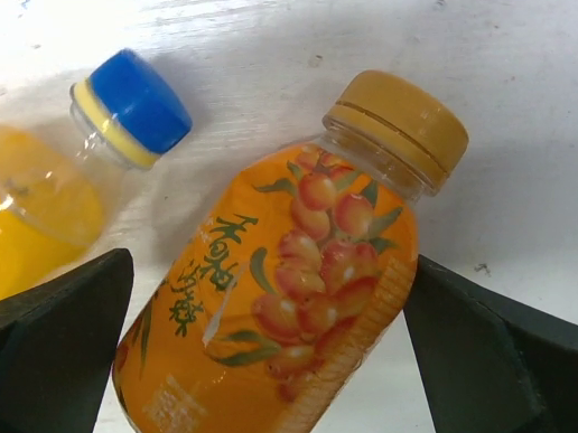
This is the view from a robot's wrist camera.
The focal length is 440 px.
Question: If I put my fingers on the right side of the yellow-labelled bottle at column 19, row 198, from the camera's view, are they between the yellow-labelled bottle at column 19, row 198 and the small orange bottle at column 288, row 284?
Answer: yes

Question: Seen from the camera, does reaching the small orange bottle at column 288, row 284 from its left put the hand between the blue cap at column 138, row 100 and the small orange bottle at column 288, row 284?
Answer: yes

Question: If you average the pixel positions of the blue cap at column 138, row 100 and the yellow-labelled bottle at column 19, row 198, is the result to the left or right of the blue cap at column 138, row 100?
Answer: left

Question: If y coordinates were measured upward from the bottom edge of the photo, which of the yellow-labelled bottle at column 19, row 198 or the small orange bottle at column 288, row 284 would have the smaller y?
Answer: the small orange bottle

